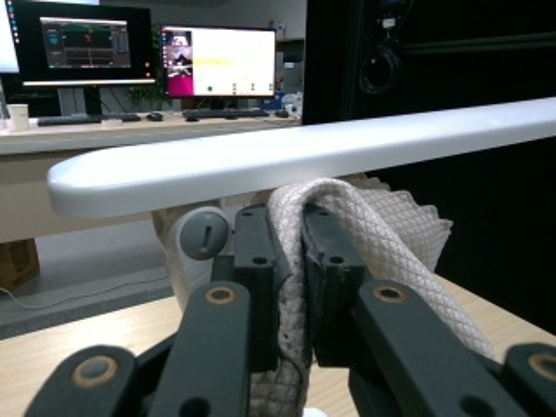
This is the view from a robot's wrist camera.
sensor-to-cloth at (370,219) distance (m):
0.12
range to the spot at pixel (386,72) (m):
1.43
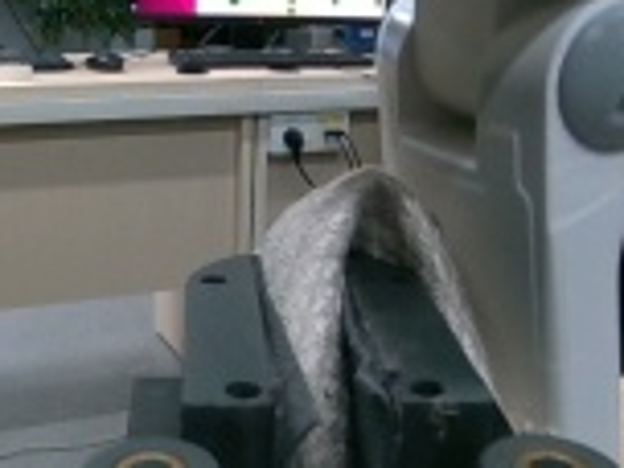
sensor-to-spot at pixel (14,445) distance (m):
1.80
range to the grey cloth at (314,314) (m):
0.10
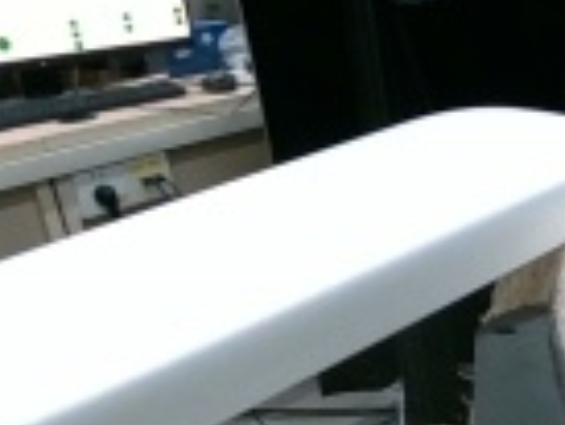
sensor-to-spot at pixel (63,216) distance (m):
1.68
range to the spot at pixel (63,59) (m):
2.02
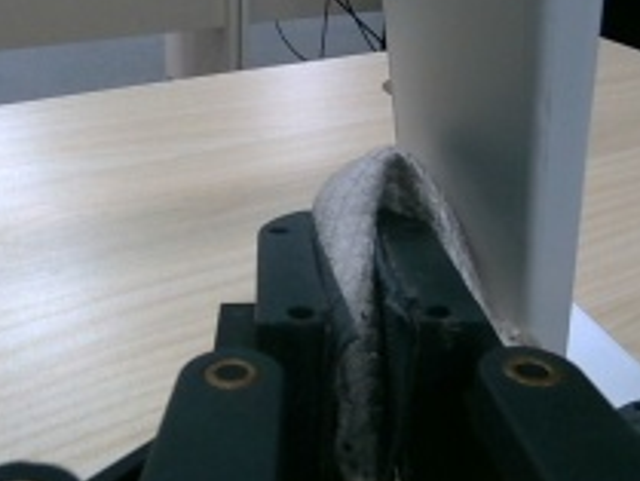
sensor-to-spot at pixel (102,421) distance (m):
0.22
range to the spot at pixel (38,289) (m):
0.28
